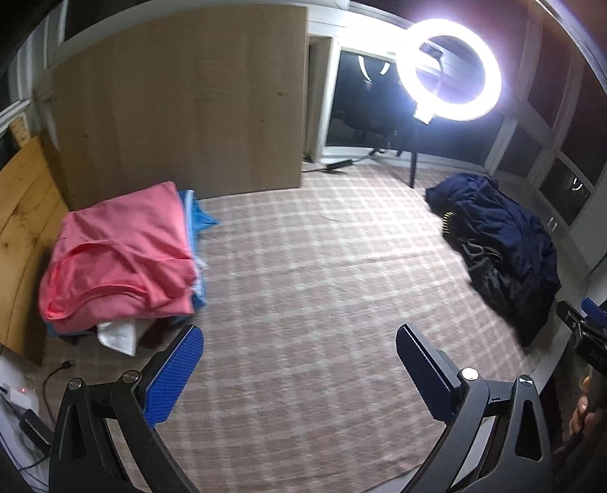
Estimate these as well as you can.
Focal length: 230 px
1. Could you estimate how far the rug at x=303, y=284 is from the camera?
roughly 35.9 cm
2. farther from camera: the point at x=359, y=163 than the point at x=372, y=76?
yes
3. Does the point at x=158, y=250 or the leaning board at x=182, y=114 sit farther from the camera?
the leaning board at x=182, y=114
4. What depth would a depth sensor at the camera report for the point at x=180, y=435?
roughly 19.5 cm
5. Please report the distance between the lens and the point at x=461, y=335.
roughly 31.6 cm
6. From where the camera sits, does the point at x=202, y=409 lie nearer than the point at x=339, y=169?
yes
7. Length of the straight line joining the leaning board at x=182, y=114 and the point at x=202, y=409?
roughly 53.4 cm
